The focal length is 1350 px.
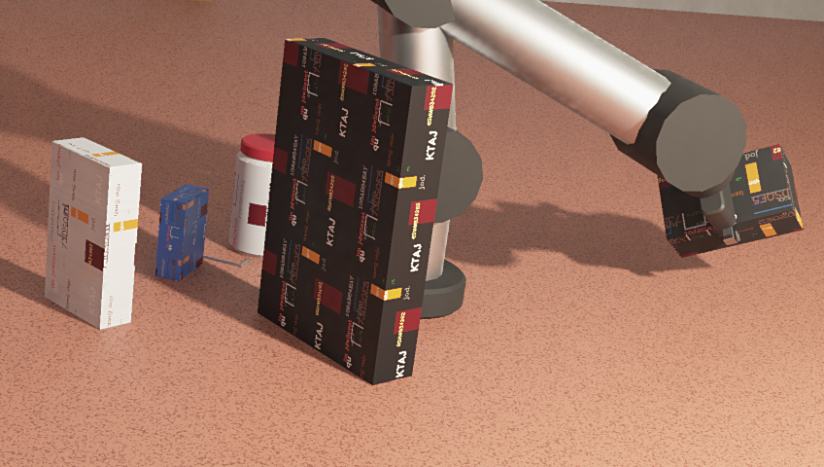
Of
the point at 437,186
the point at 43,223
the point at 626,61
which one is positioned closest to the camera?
the point at 437,186

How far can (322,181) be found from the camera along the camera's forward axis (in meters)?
1.31

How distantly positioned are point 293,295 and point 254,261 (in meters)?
0.21

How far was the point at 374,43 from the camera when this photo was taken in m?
2.99

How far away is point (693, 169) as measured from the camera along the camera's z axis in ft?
4.49

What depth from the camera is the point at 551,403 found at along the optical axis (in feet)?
4.28

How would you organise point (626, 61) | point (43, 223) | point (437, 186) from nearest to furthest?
point (437, 186) → point (626, 61) → point (43, 223)

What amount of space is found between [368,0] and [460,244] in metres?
1.96

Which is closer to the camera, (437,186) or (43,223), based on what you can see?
(437,186)

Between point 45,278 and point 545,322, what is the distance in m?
0.55

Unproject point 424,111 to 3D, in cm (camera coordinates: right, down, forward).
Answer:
(1.1, -11.0, 121.6)

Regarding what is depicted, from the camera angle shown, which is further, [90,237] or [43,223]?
[43,223]

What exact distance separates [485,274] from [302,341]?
33.7 cm

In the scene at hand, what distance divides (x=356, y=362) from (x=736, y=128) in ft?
1.48

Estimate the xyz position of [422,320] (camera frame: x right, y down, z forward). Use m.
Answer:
(0.011, 0.095, 1.463)

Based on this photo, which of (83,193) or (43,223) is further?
(43,223)

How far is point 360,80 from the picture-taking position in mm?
1250

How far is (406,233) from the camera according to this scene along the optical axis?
125.1cm

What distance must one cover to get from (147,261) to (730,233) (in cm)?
66.6

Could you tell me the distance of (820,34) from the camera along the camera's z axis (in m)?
4.10

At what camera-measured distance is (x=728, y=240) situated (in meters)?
1.55

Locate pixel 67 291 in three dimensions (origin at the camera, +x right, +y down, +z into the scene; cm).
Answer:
(-34.7, 5.8, 135.7)

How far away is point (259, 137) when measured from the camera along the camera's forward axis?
158.5cm
